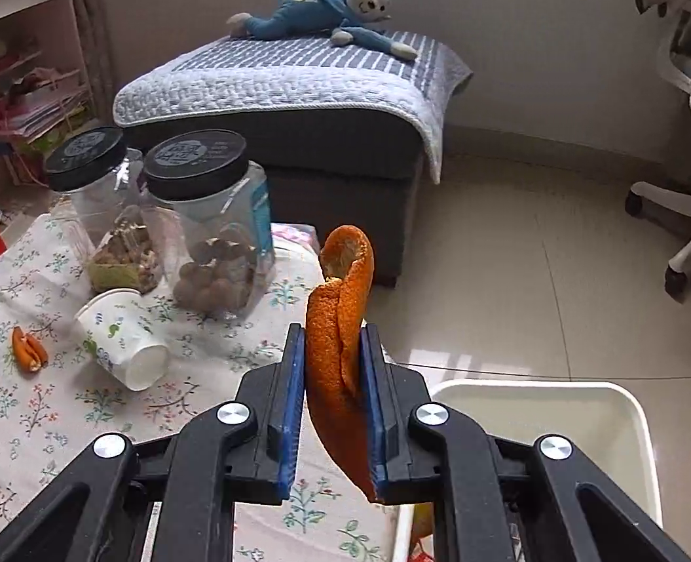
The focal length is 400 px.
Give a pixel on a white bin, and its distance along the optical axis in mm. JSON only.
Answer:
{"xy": [585, 394], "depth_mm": 315}

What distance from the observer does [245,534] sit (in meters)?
0.243

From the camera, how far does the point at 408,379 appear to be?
0.096m

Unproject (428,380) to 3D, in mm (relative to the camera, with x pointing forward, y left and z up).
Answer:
(634, -133, -163)

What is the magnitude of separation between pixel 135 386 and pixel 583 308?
774 mm

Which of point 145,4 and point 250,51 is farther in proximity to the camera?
point 145,4

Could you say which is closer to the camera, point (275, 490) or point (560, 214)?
point (275, 490)

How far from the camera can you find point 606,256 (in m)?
0.817

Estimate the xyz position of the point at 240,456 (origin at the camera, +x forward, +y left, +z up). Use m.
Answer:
(0.072, 0.020, -0.035)

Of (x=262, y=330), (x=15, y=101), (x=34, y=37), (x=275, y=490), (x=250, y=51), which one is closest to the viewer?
(x=275, y=490)

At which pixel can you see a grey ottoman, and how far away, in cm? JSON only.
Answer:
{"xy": [290, 119], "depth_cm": 53.8}

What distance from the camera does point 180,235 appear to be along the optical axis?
1.037 ft

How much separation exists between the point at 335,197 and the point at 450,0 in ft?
2.305

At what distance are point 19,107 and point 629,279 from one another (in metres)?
1.738

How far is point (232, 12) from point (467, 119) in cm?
77.8

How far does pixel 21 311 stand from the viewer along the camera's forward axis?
1.247 feet

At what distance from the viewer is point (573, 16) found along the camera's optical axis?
31.18 inches

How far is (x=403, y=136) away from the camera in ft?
1.707

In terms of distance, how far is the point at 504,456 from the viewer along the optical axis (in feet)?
0.244

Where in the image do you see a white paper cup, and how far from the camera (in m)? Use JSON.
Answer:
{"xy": [123, 338], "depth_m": 0.302}
